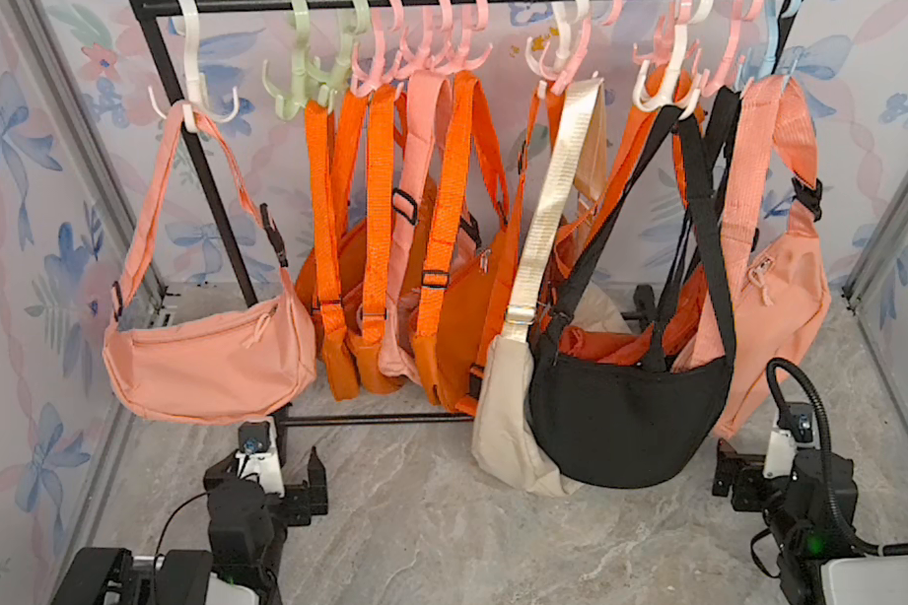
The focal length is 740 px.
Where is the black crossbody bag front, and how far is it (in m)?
(595, 422), 0.965 m
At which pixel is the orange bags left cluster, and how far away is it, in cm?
(408, 278), 87.2 cm
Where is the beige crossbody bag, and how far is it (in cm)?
(504, 443), 91.8 cm
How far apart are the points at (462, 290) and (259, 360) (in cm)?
28.9
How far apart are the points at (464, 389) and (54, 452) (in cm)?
55.3
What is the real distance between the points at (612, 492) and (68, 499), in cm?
75.2
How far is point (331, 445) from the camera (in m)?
1.04
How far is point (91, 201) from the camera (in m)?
1.08
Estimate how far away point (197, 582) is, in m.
0.51
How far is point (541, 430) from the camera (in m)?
0.96
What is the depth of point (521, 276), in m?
0.84
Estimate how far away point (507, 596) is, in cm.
90.6
